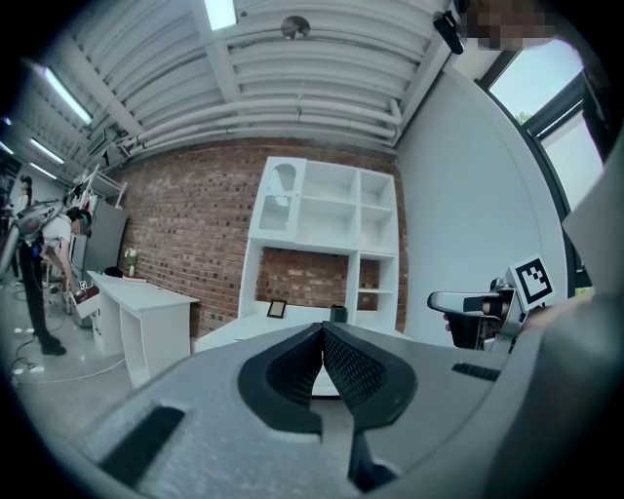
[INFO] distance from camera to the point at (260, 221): 0.885 m
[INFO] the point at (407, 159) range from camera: 1.285 m
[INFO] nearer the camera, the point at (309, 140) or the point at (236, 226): the point at (236, 226)
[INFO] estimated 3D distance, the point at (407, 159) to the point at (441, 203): 0.733 m
